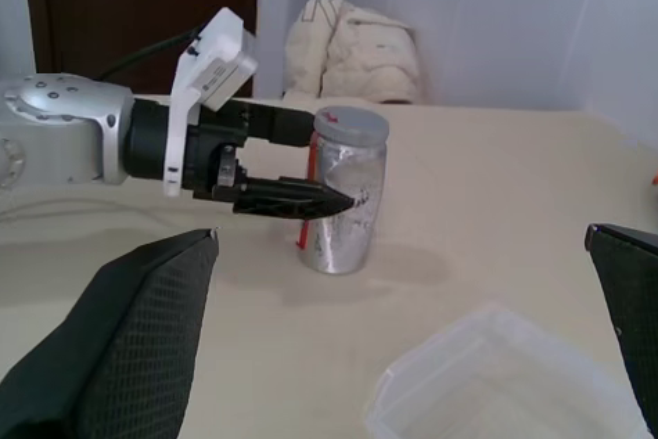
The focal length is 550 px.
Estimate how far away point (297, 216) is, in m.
0.34
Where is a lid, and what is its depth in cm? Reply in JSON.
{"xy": [353, 126], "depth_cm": 34.9}
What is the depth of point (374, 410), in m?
0.27
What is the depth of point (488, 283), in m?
0.41
